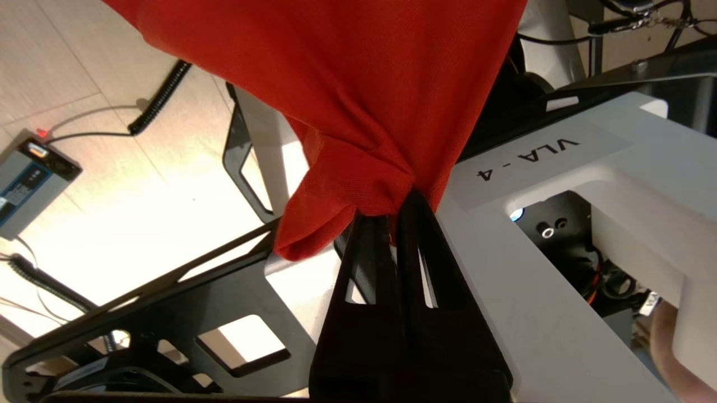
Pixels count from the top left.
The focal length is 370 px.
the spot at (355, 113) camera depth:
16.1 centimeters.
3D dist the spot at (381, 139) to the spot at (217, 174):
84.6 centimeters.
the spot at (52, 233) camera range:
91.7 centimeters.
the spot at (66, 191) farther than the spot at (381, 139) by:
70.3 centimeters.
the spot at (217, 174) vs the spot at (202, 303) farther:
The spot at (217, 174).
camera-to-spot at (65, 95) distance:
74.8 centimeters.
